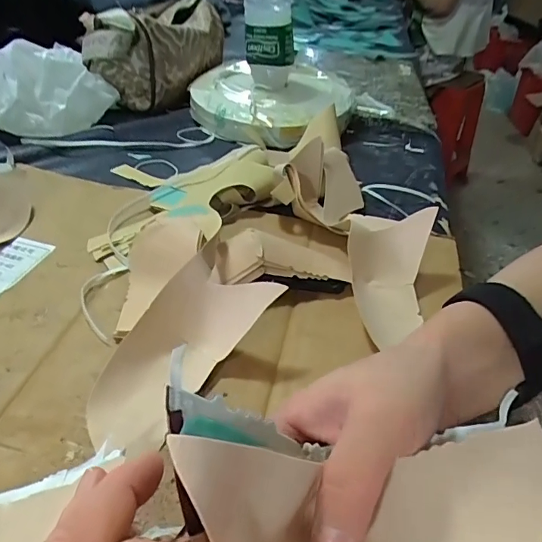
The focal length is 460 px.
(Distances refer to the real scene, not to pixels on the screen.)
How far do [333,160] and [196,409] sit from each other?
40.8 centimetres

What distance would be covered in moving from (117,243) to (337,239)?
0.21 meters

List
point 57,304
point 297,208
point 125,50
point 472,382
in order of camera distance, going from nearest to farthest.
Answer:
1. point 472,382
2. point 57,304
3. point 297,208
4. point 125,50

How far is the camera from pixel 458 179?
81.03 inches

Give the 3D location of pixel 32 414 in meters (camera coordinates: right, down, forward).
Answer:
(-0.150, 0.090, 0.288)

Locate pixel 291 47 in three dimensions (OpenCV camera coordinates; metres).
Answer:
(0.027, -0.306, 0.625)

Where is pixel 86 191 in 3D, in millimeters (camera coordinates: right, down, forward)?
(-197, -85, 490)

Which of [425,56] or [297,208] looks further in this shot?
[425,56]

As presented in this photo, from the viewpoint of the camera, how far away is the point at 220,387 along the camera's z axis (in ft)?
1.03

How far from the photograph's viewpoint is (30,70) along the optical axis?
1.796ft

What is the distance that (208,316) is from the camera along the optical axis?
0.33 meters

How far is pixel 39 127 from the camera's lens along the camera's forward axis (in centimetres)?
54.7

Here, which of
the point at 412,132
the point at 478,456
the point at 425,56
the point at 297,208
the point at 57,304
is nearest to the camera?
the point at 478,456

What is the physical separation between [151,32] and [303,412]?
2.017 ft

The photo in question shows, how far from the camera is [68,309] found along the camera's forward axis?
13.94 inches

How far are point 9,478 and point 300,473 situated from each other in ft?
0.62

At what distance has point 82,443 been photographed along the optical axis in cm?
27.5

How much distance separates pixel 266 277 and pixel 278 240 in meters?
0.04

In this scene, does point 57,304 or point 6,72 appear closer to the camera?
point 57,304

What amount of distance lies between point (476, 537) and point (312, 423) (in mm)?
71

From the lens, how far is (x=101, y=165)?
1.752 feet

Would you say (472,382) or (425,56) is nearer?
(472,382)

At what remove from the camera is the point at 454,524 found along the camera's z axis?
171 mm
